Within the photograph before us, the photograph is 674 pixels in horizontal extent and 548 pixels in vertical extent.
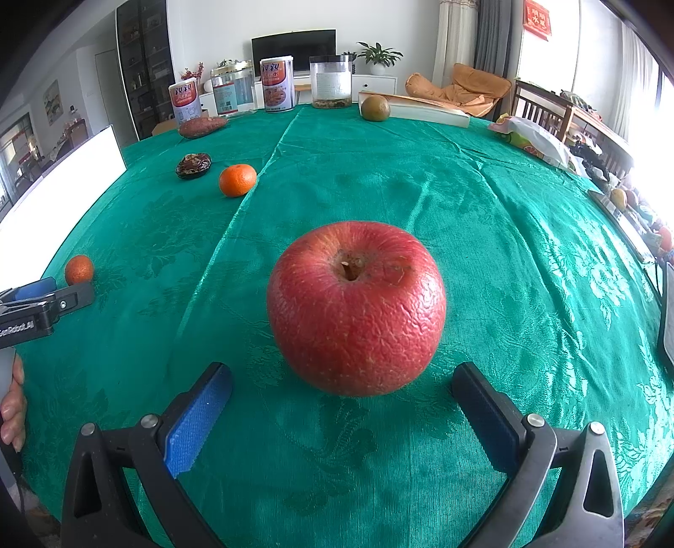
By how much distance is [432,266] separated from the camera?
8.7cm

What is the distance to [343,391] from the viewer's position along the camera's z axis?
7.9 cm

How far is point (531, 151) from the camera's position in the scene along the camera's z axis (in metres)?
0.325

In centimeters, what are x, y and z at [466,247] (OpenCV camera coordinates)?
(8.8, -3.0, 16.6)

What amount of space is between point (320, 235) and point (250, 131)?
0.368m

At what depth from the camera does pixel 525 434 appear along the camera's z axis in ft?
0.182

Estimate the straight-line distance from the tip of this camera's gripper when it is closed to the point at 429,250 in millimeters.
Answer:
91

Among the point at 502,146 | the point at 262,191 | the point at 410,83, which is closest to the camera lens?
the point at 262,191

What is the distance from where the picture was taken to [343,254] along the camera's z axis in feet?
0.299

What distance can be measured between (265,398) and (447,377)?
84mm

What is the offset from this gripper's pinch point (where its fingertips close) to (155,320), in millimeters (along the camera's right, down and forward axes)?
(-116, -18, 0)

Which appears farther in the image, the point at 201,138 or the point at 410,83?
the point at 410,83

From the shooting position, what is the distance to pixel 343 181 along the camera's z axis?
0.219m

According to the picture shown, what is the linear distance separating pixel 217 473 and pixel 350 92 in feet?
1.927

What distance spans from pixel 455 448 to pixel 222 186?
0.246 metres

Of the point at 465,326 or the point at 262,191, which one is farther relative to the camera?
the point at 262,191

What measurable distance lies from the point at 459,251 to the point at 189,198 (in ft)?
0.806

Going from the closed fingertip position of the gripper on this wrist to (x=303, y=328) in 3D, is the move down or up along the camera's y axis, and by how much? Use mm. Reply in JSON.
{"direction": "up", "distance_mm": 25}

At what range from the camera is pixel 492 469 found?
80mm

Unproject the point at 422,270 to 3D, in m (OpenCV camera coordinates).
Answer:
(0.027, -0.006, 0.082)

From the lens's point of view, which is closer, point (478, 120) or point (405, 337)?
point (405, 337)

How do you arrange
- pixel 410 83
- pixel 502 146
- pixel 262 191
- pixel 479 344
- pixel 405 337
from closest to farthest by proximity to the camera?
pixel 405 337, pixel 479 344, pixel 262 191, pixel 502 146, pixel 410 83

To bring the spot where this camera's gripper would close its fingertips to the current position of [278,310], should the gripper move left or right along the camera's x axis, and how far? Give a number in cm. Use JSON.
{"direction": "left", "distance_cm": 2.1}

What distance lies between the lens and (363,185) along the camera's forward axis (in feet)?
0.701

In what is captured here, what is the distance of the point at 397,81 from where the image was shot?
2.002 m

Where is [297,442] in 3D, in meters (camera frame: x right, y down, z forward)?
(-0.018, 0.063, 0.094)

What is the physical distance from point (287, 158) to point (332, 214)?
0.406ft
